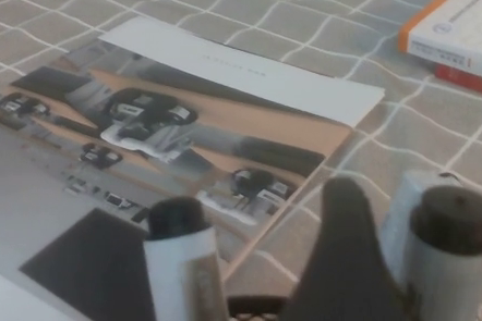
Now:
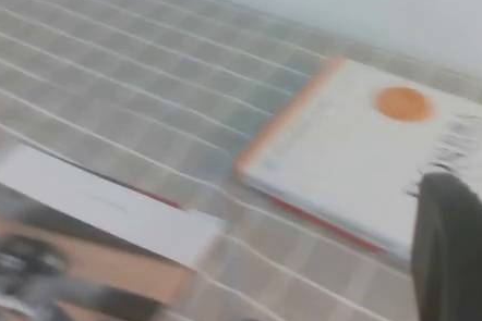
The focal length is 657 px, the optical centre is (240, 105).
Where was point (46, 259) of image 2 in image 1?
[176, 111]
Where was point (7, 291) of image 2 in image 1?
[128, 134]
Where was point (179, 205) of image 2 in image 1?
[328, 74]
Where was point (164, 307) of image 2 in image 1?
[320, 158]
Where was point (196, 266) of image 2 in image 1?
[354, 125]
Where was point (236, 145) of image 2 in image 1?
[384, 27]
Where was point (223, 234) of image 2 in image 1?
[382, 101]
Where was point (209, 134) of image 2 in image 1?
[351, 18]
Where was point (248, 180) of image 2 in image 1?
[412, 44]
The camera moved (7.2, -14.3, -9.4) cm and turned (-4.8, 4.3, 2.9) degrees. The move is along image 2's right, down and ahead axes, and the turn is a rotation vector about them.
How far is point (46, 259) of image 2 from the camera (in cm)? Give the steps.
Same point in image 1: (176, 111)
Lens distortion: small
Without the rotation = (176, 111) rotated by (4.8, -4.3, -2.9) degrees = (125, 60)
Disparity in y = 60 - 259 = -199 px
Pixels from centre = 60 - 105 = -45 px
Depth = (focal length × move down - pixels from centre × move ahead) / disparity = (657 × (-14.3) - (-45) × (-9.4)) / (-199) = (-9395.1 - 423) / (-199) = -9818.1 / (-199) = 49.3 cm
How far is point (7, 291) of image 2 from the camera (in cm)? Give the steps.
Same point in image 1: (128, 134)
Lens distortion: small
Without the rotation = (128, 134) rotated by (4.8, -4.3, -2.9) degrees = (77, 86)
Disparity in y = 86 - 291 = -205 px
Pixels from centre = 86 - 105 = -19 px
Depth = (focal length × move down - pixels from centre × move ahead) / disparity = (657 × (-14.3) - (-19) × (-9.4)) / (-205) = (-9395.1 - 178.6) / (-205) = -9573.7 / (-205) = 46.7 cm
